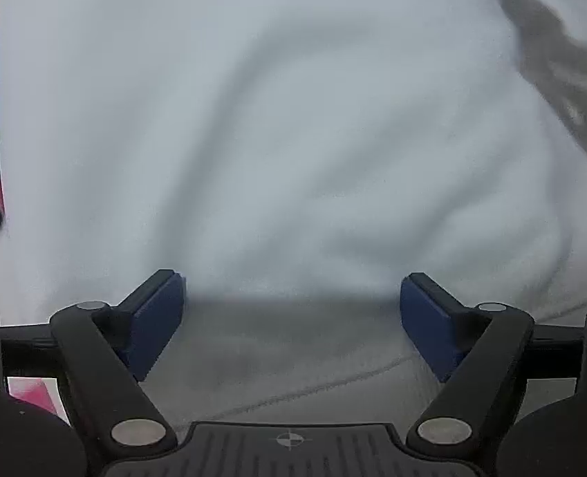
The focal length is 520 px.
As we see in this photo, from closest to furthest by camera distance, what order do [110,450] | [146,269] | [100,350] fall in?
1. [110,450]
2. [100,350]
3. [146,269]

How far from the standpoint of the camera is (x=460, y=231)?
0.162 m

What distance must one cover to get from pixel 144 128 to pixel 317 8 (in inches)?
2.86

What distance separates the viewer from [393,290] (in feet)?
0.527

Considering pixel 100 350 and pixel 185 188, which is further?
pixel 185 188

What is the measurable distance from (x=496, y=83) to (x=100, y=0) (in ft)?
0.487

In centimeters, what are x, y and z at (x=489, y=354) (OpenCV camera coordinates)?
(3.3, 2.1, 8.4)

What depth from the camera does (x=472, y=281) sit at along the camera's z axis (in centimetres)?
16.1

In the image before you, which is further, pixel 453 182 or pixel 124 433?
pixel 453 182

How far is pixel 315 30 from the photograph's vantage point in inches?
6.59

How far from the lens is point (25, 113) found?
0.548 ft

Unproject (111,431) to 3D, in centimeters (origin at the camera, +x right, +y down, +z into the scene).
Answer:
(-2.5, 2.8, 6.7)

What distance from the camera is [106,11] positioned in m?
0.169

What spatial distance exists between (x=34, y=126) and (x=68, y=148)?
18 millimetres

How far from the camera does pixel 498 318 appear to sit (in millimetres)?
98

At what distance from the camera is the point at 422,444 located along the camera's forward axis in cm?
6.6

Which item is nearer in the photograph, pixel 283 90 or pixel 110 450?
pixel 110 450

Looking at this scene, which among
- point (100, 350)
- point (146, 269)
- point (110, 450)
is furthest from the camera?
point (146, 269)

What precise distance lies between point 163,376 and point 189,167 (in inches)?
2.68

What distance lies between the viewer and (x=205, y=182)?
0.534 feet

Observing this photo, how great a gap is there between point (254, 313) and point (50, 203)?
7.8 centimetres

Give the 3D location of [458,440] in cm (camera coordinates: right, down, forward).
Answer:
(2.2, 2.8, 6.5)

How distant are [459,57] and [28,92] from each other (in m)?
0.157
